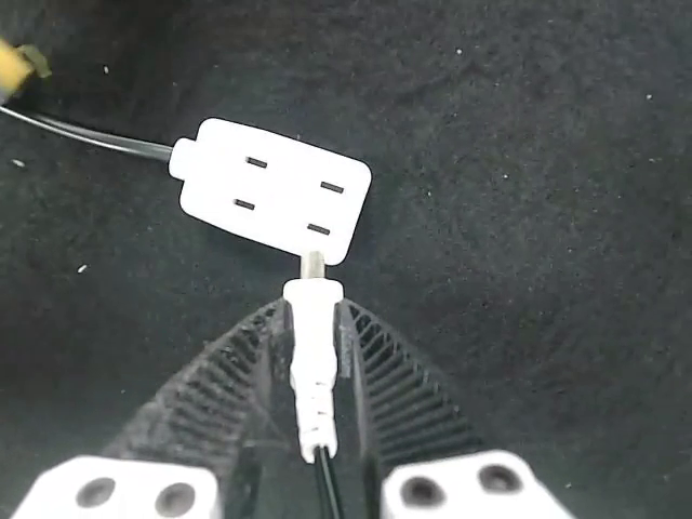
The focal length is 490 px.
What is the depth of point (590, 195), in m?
0.151
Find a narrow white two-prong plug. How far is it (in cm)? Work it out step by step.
Location: (314, 296)
Opposite edges: (313, 252), (313, 462)
Size in the image = 462 - 252 = 210 px
Actual size ≈ 5.4 cm
Depth = focal length · actual size / size in the image = 490 · 5.4 / 210 = 12.6 cm
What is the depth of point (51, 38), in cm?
14.4
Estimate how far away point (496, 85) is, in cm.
14.6
